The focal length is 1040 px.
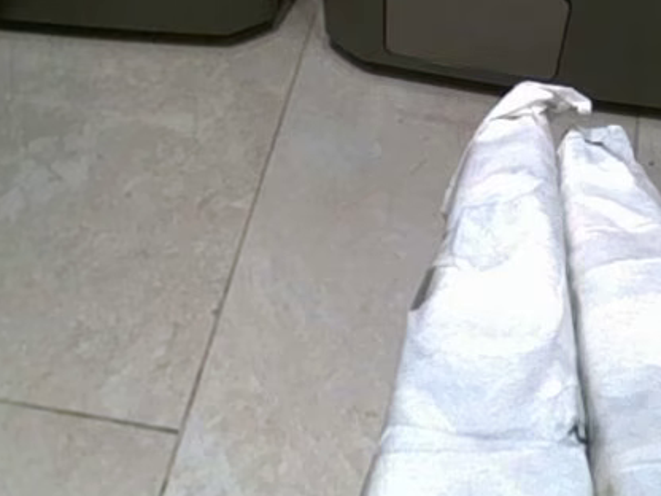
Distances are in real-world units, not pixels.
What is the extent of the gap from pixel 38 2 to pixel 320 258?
37.3 centimetres

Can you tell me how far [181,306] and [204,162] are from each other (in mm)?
148

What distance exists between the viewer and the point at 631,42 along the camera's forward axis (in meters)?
0.89

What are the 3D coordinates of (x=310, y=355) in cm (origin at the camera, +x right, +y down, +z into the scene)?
(-1.5, 8.8, 87.3)

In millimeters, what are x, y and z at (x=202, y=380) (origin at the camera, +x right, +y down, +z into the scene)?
(-102, 107, 867)

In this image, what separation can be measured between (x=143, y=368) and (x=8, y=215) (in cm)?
20.1

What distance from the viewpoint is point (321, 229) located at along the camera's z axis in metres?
0.93

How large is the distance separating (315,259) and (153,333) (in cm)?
14.9

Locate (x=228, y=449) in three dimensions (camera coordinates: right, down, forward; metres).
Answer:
(-0.078, 0.157, 0.836)

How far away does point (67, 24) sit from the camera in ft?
3.40

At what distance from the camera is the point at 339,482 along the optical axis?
0.81 meters

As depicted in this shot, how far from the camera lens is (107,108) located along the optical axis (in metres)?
1.01

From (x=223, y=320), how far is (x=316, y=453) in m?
0.14

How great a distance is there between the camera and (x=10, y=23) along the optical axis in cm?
106.3

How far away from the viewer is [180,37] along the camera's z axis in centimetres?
105.2

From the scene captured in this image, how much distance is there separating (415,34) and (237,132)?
0.19 m

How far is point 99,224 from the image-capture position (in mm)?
948

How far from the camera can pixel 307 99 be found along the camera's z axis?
1.01 m
